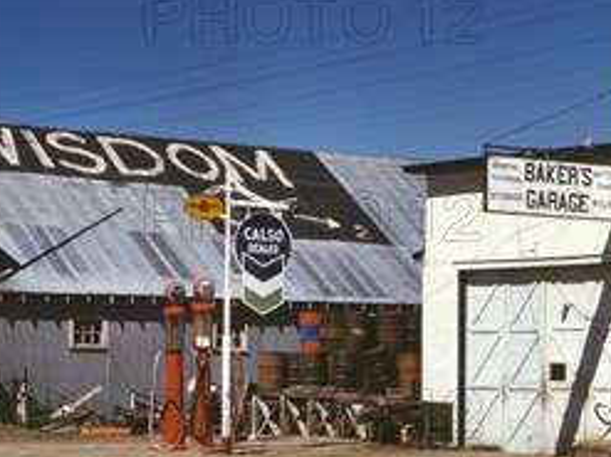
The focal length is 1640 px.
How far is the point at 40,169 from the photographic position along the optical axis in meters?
48.1

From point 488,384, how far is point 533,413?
1315 millimetres

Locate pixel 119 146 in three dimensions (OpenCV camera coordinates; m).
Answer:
(-5.90, -2.61, 52.41)

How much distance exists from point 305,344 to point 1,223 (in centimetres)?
1075

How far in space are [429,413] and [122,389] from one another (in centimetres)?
1498

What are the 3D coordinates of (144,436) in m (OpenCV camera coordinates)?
(-3.77, 4.88, 39.10)

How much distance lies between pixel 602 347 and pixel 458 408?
12.8 ft

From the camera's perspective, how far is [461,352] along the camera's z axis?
104 feet

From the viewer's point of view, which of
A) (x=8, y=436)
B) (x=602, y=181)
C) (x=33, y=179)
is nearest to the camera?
(x=602, y=181)

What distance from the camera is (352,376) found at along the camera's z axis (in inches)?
1484

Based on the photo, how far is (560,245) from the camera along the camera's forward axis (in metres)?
29.4

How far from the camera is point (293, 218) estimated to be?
169ft

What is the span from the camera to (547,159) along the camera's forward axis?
27093mm

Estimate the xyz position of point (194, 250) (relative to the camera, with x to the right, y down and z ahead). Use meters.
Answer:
(-3.30, 0.65, 48.92)

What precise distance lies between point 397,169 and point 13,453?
2902cm

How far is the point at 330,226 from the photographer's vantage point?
52498 mm

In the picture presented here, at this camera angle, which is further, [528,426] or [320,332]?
[320,332]

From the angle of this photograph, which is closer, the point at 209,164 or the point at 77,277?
the point at 77,277

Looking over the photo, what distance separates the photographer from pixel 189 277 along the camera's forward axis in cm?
4755

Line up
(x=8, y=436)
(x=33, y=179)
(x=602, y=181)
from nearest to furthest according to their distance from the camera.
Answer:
1. (x=602, y=181)
2. (x=8, y=436)
3. (x=33, y=179)

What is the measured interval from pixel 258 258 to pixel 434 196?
389 centimetres

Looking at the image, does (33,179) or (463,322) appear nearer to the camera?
(463,322)

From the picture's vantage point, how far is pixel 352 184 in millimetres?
56266
